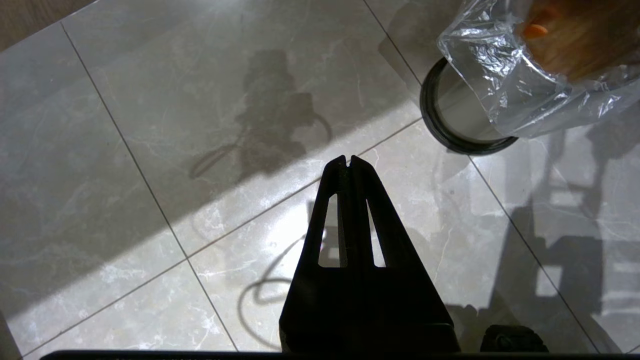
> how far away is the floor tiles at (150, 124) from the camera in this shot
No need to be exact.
The floor tiles at (150, 124) is at a depth of 72 centimeters.
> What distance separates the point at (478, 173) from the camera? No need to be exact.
The point at (478, 173) sits 70 centimeters from the camera.
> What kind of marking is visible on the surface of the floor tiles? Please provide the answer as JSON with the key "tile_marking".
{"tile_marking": "marble-like veining"}
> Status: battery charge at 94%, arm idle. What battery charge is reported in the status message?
94%
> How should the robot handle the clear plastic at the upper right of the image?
It should grasp the thin plastic gently and move slowly to avoid tearing or snagging it.
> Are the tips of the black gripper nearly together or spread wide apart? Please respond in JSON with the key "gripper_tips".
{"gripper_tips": "nearly together"}
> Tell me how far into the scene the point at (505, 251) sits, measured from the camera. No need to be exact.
The camera sees the point at (505, 251) at a depth of 68 centimeters.
